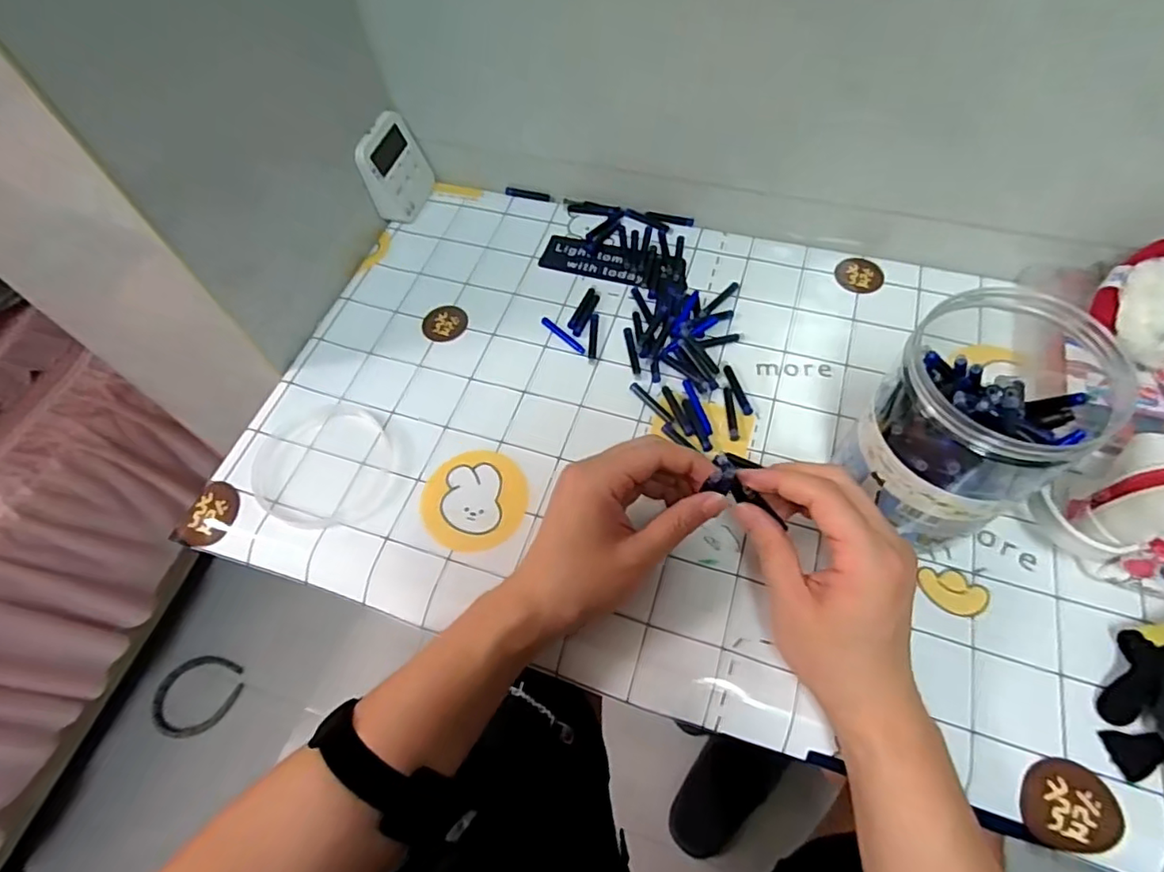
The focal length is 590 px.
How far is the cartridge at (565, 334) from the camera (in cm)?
50.1
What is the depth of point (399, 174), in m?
0.56
